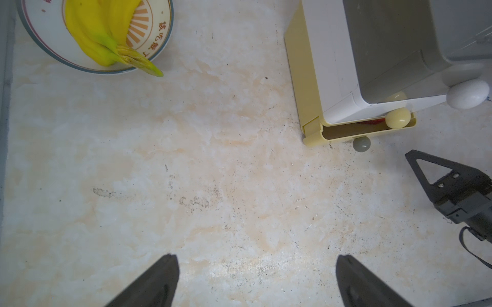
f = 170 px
Q1. Q: how far are the fingertips from the yellow knob located at <398, 117>?
a. 54.2cm
b. 27.0cm
A1. b.

